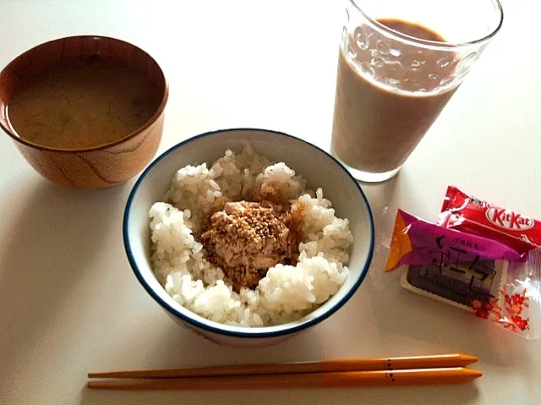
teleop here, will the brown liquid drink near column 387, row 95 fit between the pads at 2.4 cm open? no
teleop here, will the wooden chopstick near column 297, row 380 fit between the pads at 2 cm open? yes
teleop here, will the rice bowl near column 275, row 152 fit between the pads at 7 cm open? no
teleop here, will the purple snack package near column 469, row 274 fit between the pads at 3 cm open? no
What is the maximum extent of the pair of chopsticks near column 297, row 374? 201 mm.
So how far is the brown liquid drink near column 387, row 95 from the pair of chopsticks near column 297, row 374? That's roughly 155 mm.
